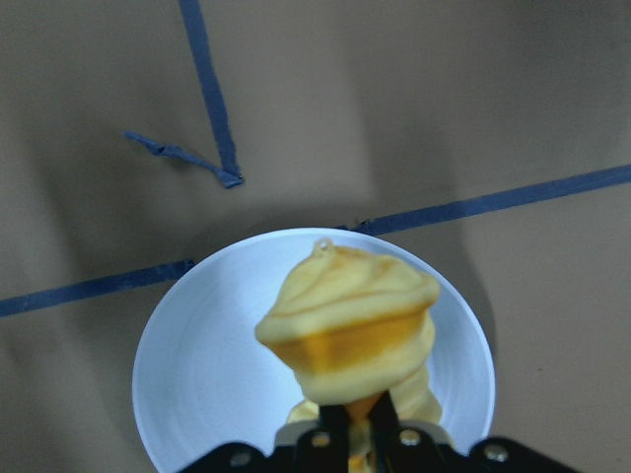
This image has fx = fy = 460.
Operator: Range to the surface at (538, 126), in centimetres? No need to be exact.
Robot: Around 24 cm.
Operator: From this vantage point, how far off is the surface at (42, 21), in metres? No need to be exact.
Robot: Around 0.23 m.
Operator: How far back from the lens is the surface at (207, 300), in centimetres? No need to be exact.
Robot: Around 25 cm.
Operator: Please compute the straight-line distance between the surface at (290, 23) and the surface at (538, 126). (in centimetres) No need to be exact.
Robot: Around 14 cm.
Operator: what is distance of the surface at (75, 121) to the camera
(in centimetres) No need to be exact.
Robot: Around 24 cm.
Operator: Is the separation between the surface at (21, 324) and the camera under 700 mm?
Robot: Yep.
